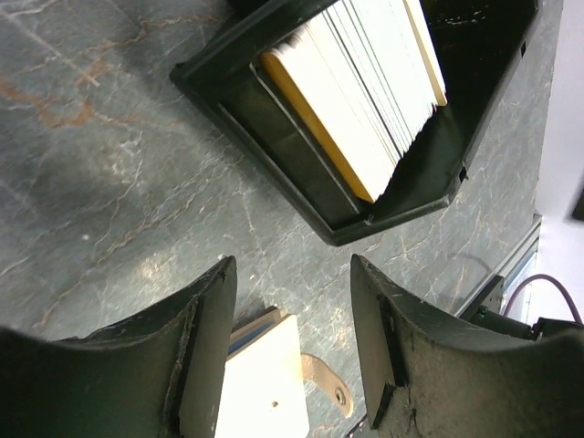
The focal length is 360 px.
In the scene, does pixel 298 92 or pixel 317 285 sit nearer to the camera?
pixel 298 92

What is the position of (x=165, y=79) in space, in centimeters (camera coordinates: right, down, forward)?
(-5.4, -5.8, 14.6)

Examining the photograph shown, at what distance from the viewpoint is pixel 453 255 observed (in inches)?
15.61

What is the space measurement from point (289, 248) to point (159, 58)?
0.12 metres

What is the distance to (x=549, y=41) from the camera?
481 mm

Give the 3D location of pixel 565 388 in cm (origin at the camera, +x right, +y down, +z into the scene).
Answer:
(2.7, 1.7, 3.6)

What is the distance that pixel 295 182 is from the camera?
6.42 inches

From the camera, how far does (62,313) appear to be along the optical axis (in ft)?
0.45

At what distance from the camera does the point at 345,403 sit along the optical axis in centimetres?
22.0

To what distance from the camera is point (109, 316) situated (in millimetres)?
150

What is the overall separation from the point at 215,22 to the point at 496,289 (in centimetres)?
51.8

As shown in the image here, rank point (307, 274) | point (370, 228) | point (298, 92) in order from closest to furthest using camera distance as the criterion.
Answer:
point (298, 92) → point (370, 228) → point (307, 274)

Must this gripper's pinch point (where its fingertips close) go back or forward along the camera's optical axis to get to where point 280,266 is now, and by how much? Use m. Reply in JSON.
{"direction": "forward", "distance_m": 0.065}

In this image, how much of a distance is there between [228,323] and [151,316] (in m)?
0.04

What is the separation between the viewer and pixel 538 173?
1.992 ft

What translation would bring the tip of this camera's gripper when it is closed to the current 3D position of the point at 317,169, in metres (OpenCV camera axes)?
(0.011, -0.042, 0.009)

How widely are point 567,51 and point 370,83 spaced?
548 millimetres

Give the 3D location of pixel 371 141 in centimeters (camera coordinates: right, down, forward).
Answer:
(3.3, -3.5, 15.8)

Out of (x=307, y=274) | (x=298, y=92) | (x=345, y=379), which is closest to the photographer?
(x=298, y=92)

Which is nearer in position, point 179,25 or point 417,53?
point 179,25

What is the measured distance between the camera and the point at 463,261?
0.42 m

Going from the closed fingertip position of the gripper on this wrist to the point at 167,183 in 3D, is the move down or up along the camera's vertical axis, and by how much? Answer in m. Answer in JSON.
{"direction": "up", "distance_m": 0.035}

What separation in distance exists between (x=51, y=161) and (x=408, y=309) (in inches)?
5.03

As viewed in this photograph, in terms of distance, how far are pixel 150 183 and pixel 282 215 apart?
7.8 centimetres

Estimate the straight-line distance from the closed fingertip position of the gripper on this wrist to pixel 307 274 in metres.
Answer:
0.09

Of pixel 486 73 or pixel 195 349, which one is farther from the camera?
pixel 486 73

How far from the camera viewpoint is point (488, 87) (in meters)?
0.19
